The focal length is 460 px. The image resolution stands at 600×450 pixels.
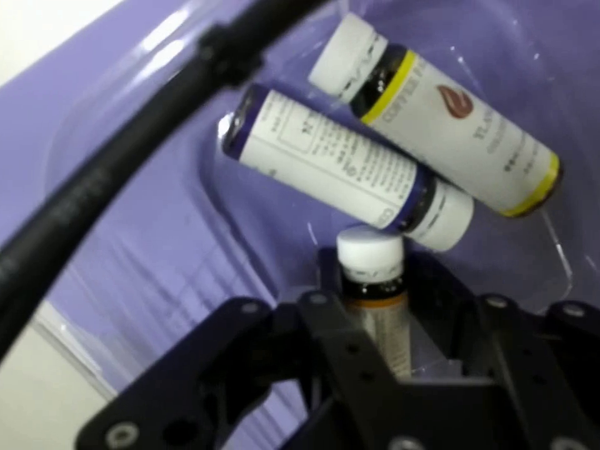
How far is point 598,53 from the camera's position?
5.70 inches

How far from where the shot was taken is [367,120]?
0.134 meters

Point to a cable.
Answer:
(80, 206)

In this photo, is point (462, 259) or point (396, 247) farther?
point (462, 259)

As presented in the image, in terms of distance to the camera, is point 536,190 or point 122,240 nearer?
point 536,190

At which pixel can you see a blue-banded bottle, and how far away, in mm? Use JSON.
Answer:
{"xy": [330, 162], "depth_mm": 136}

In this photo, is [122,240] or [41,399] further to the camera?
[41,399]

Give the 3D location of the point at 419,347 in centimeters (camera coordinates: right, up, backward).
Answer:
(4.7, -4.8, -18.0)

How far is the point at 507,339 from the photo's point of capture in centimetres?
10.1

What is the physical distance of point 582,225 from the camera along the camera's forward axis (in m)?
0.164

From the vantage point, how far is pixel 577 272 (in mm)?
171

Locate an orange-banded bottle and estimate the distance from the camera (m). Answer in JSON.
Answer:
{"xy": [371, 250], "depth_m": 0.144}

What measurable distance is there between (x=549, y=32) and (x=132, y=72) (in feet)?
0.437

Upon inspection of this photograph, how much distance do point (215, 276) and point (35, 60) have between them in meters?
0.096

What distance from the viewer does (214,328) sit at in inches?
4.35

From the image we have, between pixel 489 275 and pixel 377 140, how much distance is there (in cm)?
6.8

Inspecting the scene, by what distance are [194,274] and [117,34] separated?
0.088 metres

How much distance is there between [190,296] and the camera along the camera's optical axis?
0.591 ft

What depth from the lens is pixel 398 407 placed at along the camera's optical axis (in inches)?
3.05

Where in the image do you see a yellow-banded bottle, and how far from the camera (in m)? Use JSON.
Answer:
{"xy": [454, 135], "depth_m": 0.134}

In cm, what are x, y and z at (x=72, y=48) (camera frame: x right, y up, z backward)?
(-7.5, 5.8, -15.0)
